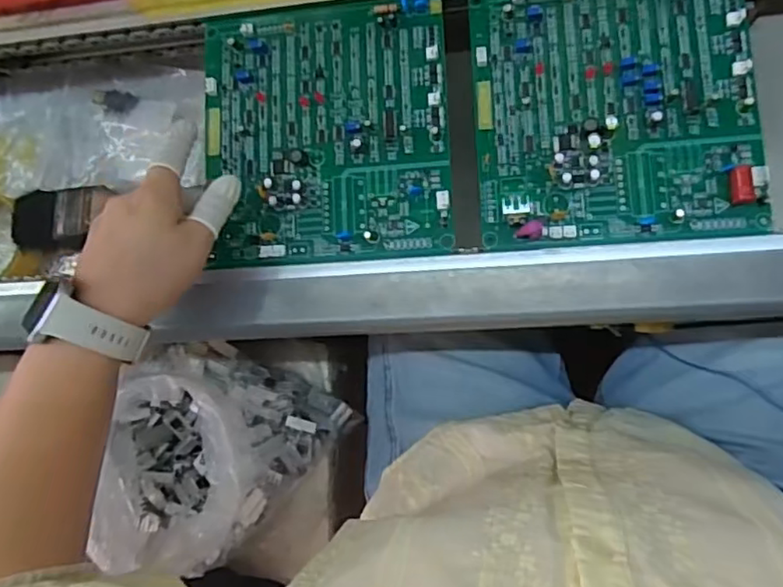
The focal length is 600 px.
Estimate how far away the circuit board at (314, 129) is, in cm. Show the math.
Edges: (329, 5), (329, 260)
True span ≈ 18.1 cm
Span in the image = 260 - 5 = 255 px
Depth = focal length * true span / span in the image = 600 * 18.1 / 255 = 42.6 cm
